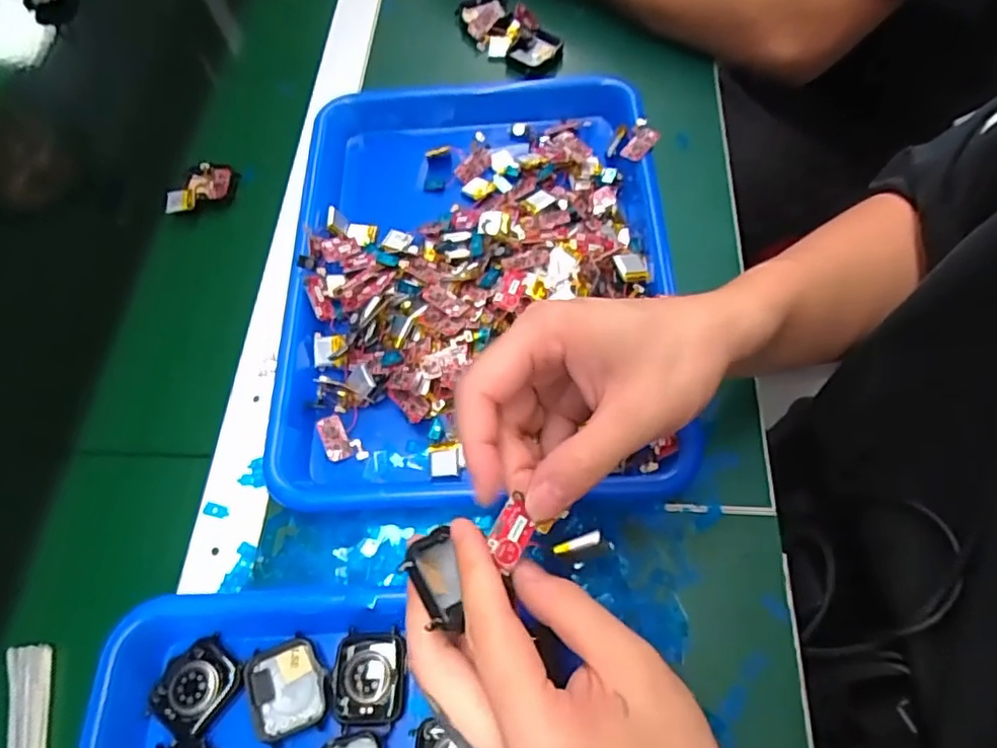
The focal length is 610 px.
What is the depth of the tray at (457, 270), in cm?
41.5
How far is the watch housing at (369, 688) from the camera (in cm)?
31.2
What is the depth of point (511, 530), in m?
0.241
